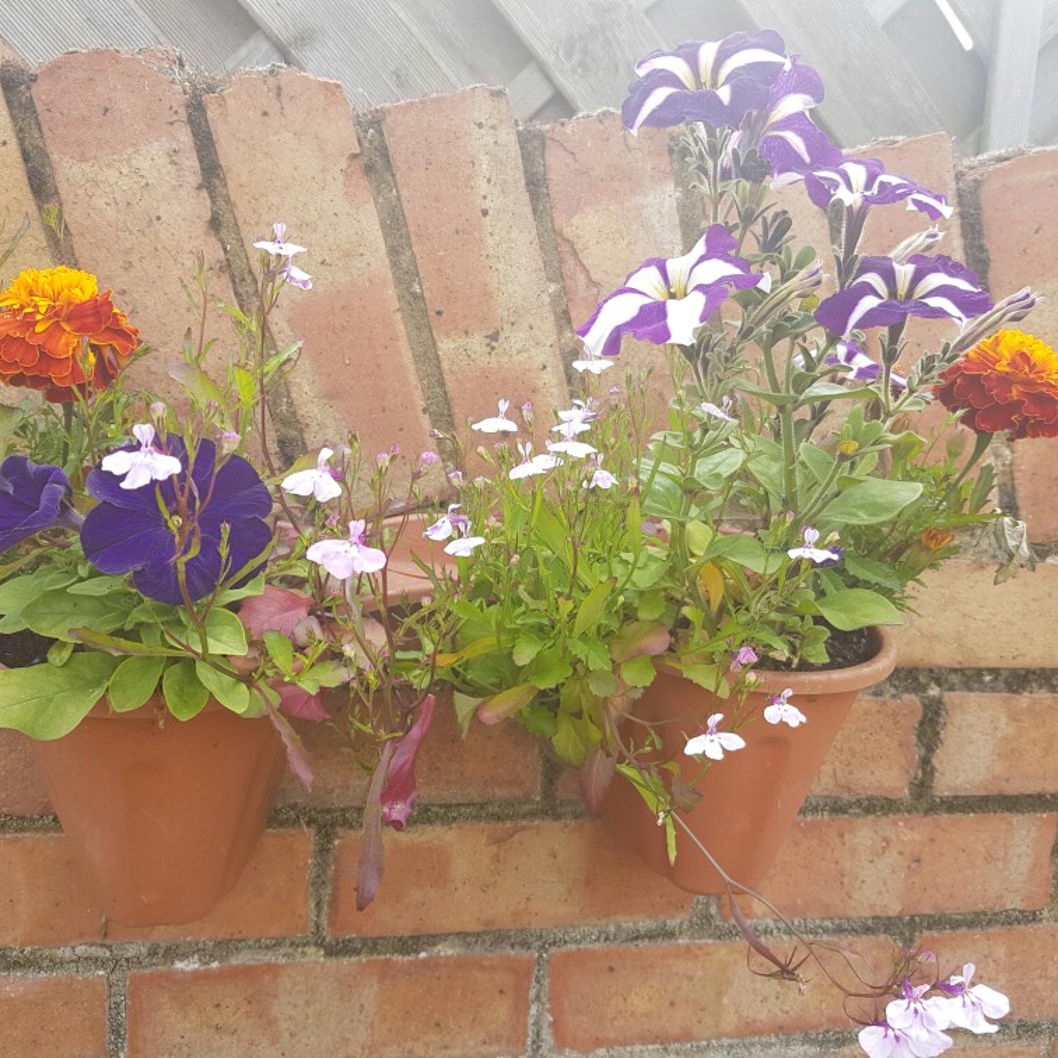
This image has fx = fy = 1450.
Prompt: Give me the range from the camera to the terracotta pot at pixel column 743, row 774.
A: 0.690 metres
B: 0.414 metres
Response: A

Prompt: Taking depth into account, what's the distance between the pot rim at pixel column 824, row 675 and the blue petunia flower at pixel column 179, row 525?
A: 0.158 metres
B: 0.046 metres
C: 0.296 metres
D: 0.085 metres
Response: C

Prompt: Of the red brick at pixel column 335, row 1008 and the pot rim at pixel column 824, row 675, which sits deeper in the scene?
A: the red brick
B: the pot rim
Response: A

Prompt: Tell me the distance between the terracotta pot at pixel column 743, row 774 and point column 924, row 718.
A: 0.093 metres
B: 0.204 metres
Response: B

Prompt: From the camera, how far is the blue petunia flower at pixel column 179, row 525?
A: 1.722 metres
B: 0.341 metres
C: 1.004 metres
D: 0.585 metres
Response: D

